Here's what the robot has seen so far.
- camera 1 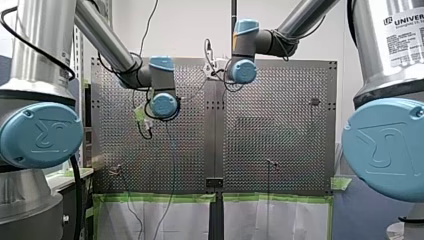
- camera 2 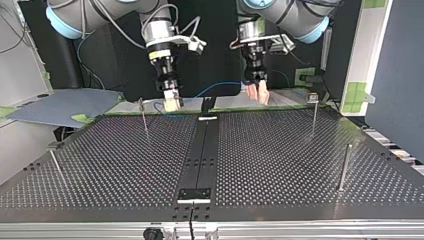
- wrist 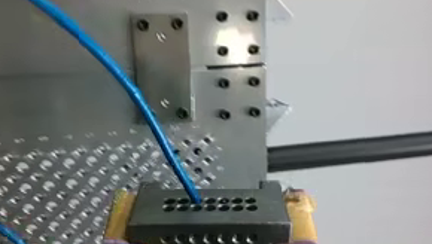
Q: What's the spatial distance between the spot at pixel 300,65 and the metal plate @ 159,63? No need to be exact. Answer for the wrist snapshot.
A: 15cm
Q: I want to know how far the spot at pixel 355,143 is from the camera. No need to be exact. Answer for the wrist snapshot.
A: 51cm
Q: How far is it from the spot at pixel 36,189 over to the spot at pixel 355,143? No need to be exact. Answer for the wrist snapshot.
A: 34cm
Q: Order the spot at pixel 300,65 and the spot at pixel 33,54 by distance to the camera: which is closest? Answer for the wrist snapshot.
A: the spot at pixel 33,54
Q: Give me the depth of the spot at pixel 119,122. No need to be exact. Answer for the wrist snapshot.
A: 41cm
